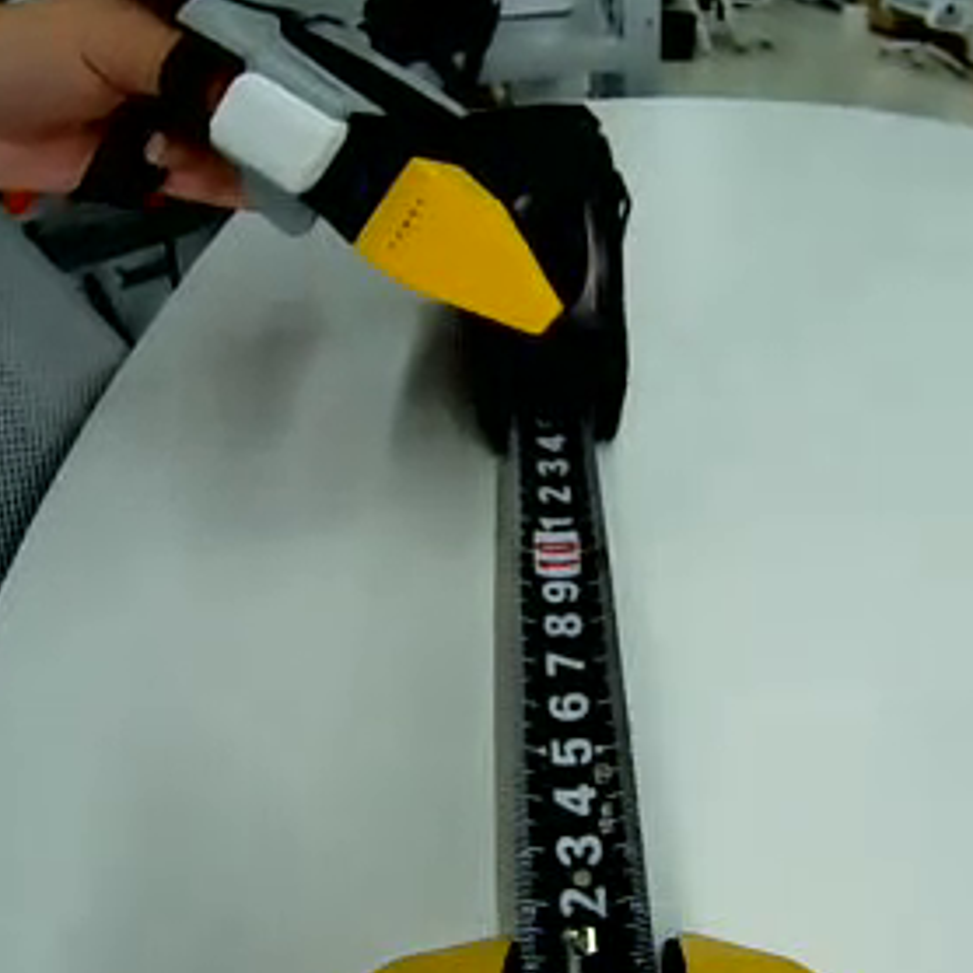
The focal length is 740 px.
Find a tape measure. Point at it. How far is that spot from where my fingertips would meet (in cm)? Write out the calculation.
Where the fingertips would meet: at (618, 906), depth ≈ 12.5 cm
Tape measure: at (572, 803), depth ≈ 12.4 cm
Ahead = object depth - fingertip depth = 12.4 - 12.5 = -0.1 cm
Right of the fingertips ≈ -0.8 cm
Down from the fingertips ≈ -2.1 cm
Distance = √(ahead² + right² + down²) = √((-0.1)² + (-0.8)² + (-2.1)²) = 2.2 cm
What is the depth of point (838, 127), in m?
0.403
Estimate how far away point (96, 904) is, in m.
0.128
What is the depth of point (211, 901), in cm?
13.1
